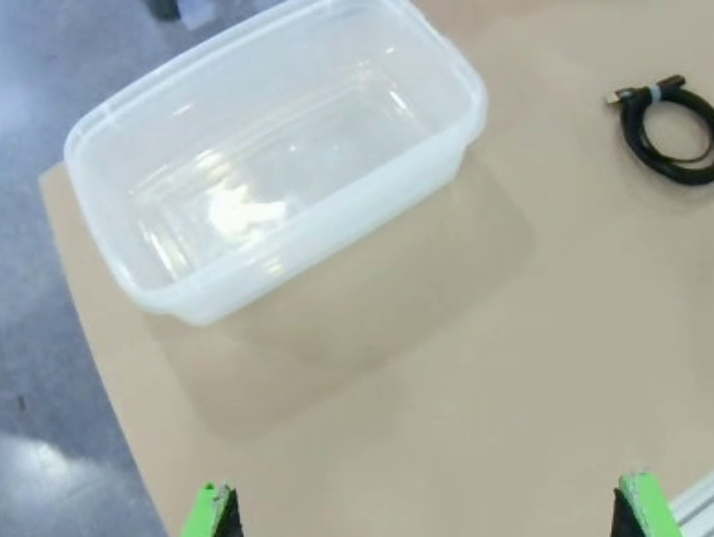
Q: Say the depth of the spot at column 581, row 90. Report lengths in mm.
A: 656mm
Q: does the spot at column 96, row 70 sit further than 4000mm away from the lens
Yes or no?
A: no
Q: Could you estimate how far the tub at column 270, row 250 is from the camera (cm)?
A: 49.0cm
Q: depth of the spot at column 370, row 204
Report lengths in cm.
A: 53.6cm
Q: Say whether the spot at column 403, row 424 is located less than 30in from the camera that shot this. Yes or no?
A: yes
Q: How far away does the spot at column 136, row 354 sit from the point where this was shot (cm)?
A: 58.1cm
